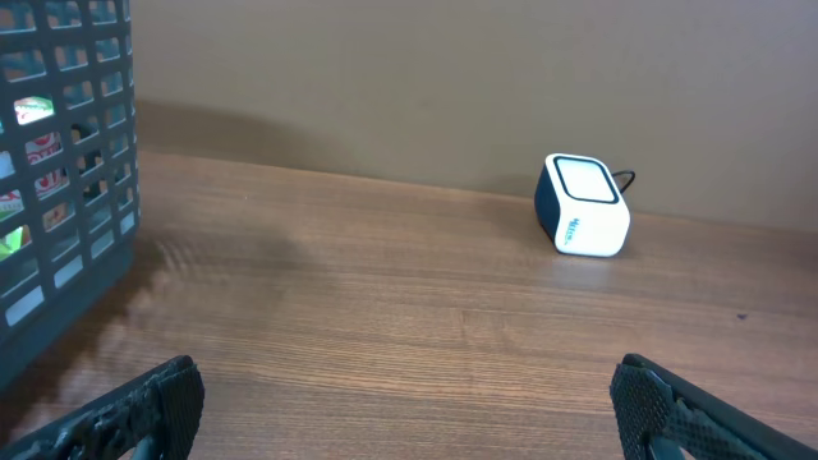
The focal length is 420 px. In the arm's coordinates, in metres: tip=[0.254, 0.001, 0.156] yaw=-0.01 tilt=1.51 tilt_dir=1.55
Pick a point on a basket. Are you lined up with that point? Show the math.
Basket: at (69, 184)
Going straight down, the gripper lands: below the picture
Offset right in the picture ≈ -0.213 m
Offset up in the picture ≈ 0.179 m
Picture right, in the arm's axes = (cos(yaw), sin(yaw)) = (cos(-0.01), sin(-0.01)) = (1.000, -0.010)
Picture up, in the arm's axes = (-sin(yaw), cos(yaw)) = (0.010, 1.000)
Move = offset right × picture right + offset up × picture up = -0.213 × (1.000, -0.010) + 0.179 × (0.010, 1.000) = (-0.211, 0.181) m
New position = tip + move = (0.254, 0.001) + (-0.211, 0.181) = (0.043, 0.182) m
Length of the move = √((-0.211)² + 0.181²) = 0.278 m
Lined up (within 0.02 m)? 0.278 ≥ 0.02, so no
